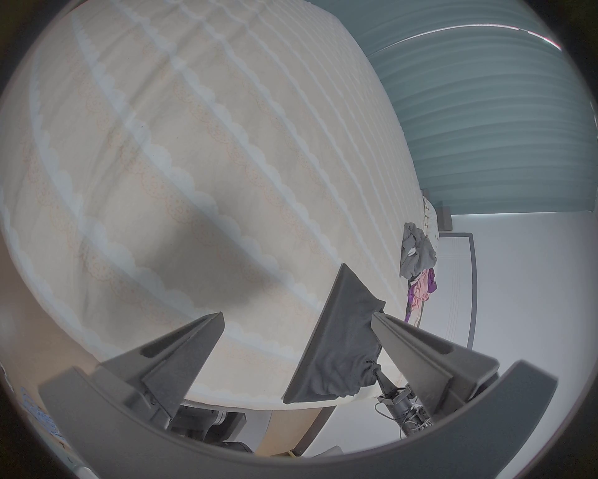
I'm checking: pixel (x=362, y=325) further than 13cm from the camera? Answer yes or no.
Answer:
yes
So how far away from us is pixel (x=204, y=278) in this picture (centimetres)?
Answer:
12.5cm
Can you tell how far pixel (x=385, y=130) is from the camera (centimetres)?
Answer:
51.2cm
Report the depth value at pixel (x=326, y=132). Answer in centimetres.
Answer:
24.3cm
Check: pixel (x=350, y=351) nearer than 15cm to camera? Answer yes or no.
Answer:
no
